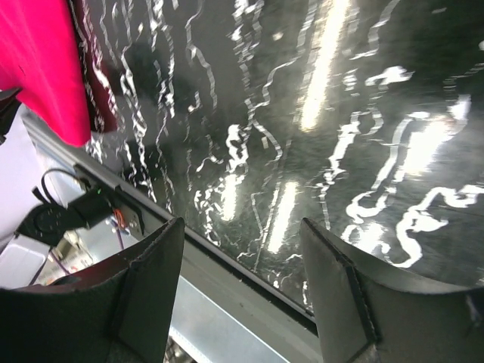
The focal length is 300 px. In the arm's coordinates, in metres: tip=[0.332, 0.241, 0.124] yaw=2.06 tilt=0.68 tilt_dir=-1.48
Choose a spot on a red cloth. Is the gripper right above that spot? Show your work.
Red cloth: pixel (39, 57)
Where the gripper would land: (333, 139)
Gap right in the picture ≈ -0.378 m
Gap up in the picture ≈ 0.020 m
Picture right, in the arm's axes = (cos(yaw), sin(yaw)) = (cos(2.06), sin(2.06)) = (-0.470, 0.883)
Picture up, in the arm's axes = (-sin(yaw), cos(yaw)) = (-0.883, -0.470)
Move = gap right × picture right + gap up × picture up = -0.378 × (-0.470, 0.883) + 0.020 × (-0.883, -0.470) = (0.160, -0.343) m
Target = tip + move = (0.332, 0.241) + (0.160, -0.343) = (0.492, -0.102) m
Length of the move = √(0.160² + (-0.343)²) = 0.378 m
Lined up (within 0.02 m)? 0.378 ≥ 0.02, so no
